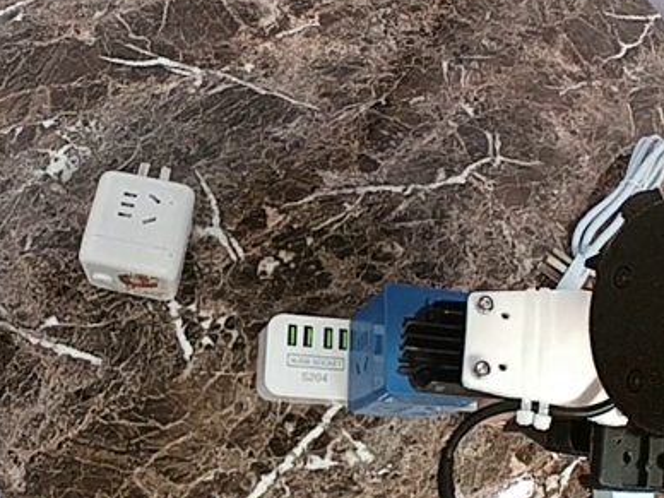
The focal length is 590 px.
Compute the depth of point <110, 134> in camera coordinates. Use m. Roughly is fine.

~0.39 m

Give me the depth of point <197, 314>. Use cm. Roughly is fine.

~36 cm

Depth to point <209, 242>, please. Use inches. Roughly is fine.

~15 in

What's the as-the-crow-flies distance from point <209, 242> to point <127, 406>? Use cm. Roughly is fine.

~12 cm

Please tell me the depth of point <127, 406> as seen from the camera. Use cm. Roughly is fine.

~33 cm

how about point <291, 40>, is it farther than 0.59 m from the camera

no

